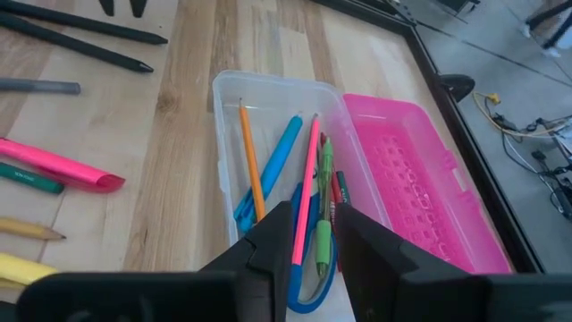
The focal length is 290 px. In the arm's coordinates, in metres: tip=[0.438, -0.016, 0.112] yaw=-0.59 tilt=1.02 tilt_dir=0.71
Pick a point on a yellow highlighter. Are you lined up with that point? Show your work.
Yellow highlighter: at (21, 271)
Spot straight below the gripper: (230, 281)
Error right in the picture ≈ -0.117 m
Error up in the picture ≈ -0.006 m, ignoring height (the point only appears above the landing spot because of the viewpoint)
Picture right, in the arm's axes = (cos(yaw), sin(yaw)) = (cos(-0.59), sin(-0.59)) = (0.831, -0.556)
Picture up, in the arm's axes = (-sin(yaw), cos(yaw)) = (0.556, 0.831)
Move = error right × picture right + error up × picture up = -0.117 × (0.831, -0.556) + (-0.006) × (0.556, 0.831) = (-0.101, 0.060) m
New position = tip + move = (0.438, -0.016) + (-0.101, 0.060) = (0.337, 0.044) m
Length of the move = √((-0.101)² + 0.060²) = 0.117 m
Lined up (within 0.02 m)? 0.117 ≥ 0.02, so no
